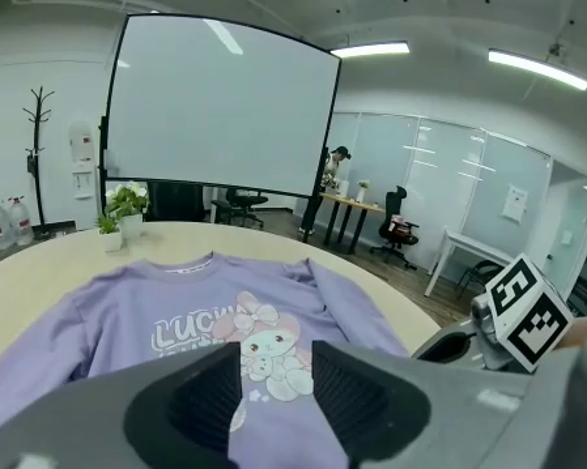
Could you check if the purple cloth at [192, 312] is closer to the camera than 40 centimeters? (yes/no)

Yes.

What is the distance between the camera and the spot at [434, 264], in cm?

About 280.3 centimeters from the camera.

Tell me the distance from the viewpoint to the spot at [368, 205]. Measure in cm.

Somewhere near 264.1 centimeters.

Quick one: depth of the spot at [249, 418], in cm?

Close to 12.9 centimeters.

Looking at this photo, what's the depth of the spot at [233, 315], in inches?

10.7 inches, roughly.

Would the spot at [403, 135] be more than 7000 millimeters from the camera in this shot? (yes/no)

No.

